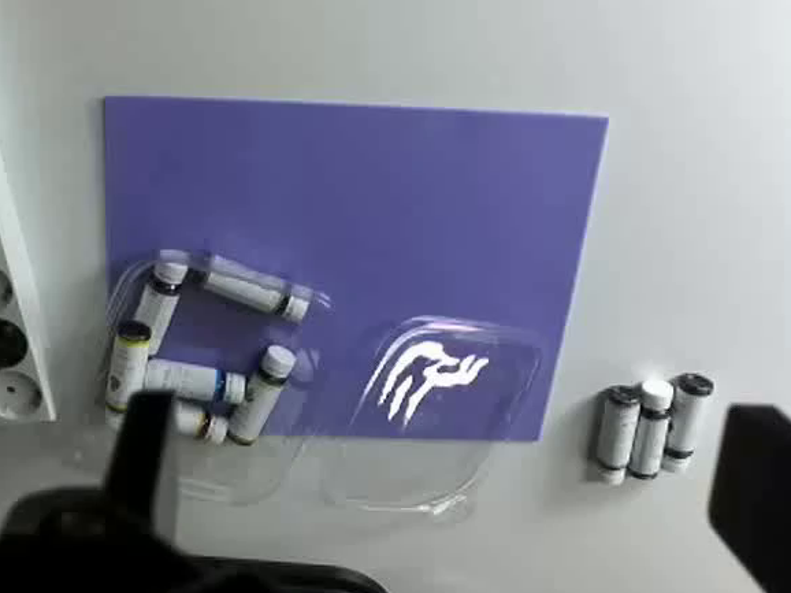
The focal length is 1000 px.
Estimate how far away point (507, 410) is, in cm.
76.0
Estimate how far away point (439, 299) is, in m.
0.712
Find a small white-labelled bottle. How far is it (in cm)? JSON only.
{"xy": [195, 381], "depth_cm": 71.6}
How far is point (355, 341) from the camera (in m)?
0.726
